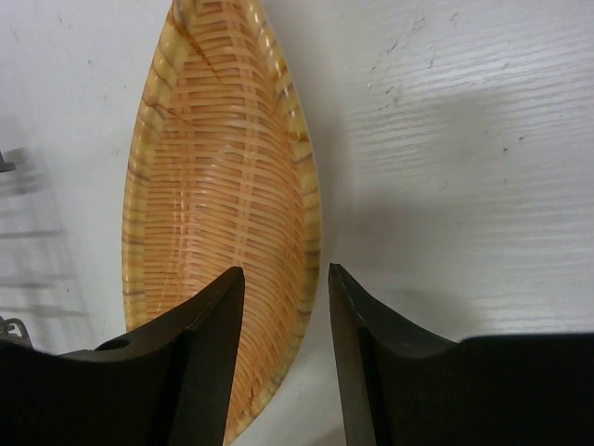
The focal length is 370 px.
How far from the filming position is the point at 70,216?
24.9cm

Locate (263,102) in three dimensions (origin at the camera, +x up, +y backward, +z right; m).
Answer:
(0.053, -0.158, -0.015)

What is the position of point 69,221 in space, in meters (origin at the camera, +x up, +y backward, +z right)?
(0.003, -0.251, -0.158)

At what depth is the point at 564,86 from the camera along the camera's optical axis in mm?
128

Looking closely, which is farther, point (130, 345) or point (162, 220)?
point (162, 220)

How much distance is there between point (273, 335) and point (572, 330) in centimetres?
12.8

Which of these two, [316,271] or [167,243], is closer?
[316,271]

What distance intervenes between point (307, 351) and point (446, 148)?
0.409ft

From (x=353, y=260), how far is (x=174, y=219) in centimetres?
9.4

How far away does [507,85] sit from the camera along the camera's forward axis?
0.440 ft

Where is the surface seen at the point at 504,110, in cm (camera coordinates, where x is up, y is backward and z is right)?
(4.3, -13.7, 7.7)

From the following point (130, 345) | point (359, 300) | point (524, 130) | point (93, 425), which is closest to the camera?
point (93, 425)

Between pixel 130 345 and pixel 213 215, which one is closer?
pixel 130 345

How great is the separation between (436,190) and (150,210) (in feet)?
0.449

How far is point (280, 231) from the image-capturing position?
0.176m

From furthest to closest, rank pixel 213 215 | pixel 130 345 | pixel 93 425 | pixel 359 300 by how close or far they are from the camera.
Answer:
pixel 213 215
pixel 359 300
pixel 130 345
pixel 93 425

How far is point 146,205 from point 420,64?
142mm

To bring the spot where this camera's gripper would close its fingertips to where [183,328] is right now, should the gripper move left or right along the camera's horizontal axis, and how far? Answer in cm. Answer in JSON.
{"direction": "left", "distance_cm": 2.1}

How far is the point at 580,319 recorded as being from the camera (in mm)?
144

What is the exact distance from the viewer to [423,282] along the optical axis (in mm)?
165

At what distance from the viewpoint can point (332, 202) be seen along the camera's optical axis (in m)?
0.172

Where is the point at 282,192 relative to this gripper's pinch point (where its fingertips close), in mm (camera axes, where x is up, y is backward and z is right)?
(34, -19, -2)

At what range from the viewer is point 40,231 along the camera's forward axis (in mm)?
267

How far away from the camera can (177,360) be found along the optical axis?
68 millimetres

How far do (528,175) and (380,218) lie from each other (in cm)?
6.0

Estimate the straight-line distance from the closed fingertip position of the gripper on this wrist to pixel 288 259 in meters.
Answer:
0.024

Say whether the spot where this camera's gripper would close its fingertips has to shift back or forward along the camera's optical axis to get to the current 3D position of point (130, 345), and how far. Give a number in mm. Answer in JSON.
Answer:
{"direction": "back", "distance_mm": 77}
